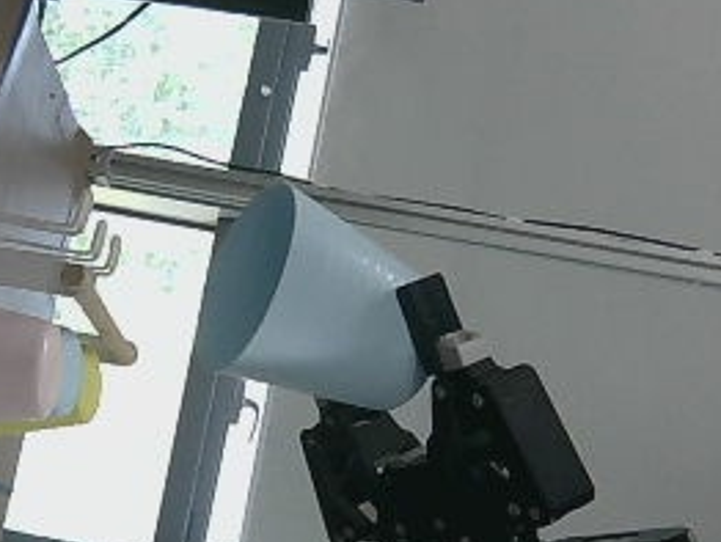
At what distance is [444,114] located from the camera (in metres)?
2.72

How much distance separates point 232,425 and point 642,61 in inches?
44.69

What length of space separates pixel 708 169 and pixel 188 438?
1.21 metres

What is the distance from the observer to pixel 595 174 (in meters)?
2.71

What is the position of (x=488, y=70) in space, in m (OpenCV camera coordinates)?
(0.260, -0.412, 2.742)

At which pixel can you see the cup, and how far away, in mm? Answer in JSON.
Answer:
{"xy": [301, 287], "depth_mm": 544}

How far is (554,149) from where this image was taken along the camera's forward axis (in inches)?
107.05

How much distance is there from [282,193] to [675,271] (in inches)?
37.14

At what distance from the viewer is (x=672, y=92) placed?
9.013 feet

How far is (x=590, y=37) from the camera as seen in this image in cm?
275.9

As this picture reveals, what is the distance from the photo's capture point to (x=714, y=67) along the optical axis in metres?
2.76

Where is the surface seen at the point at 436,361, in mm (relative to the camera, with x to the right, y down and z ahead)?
(33, 40, 567)

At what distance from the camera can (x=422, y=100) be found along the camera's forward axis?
2727 millimetres

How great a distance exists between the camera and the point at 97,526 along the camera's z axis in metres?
2.71

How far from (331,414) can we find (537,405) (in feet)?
0.42
